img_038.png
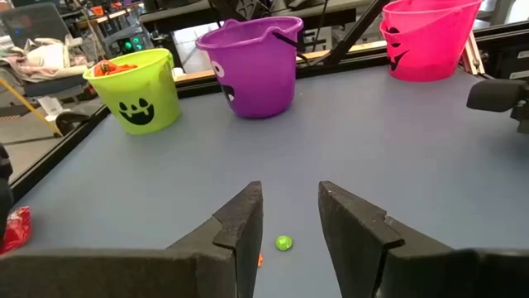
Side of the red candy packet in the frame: left.
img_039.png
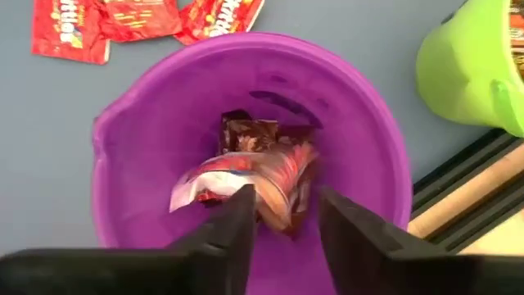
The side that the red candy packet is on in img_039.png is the left.
